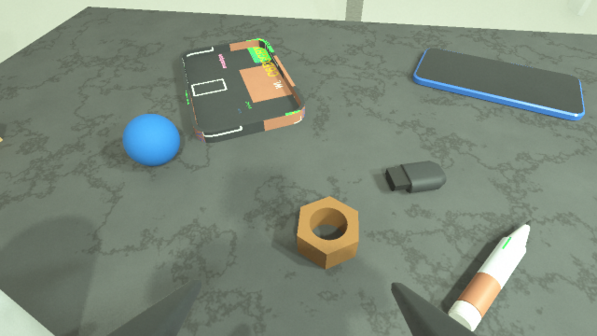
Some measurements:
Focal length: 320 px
Along the viewing direction, how far away is the marker @ [490, 279], in centimeters? No need to be exact.
19
Please determine how far apart the ball @ [151, 139] and the tray @ [238, 91] are. Give it in centimeters. No need to be exact.
12
Estimate how far from the lens the plug @ [416, 176] is. Give it in centimeters. No need to be exact.
24
Say which is nearer to the lens: the ball @ [151, 139] or the spot at pixel [158, 48].
ball @ [151, 139]
is the tray @ [238, 91] closer than 60 centimetres to the camera
Answer yes or no.
Yes
Next, the distance between the nut @ [332, 217] and the phone @ [502, 83]. Give it in centimeters. No need to be exact.
25
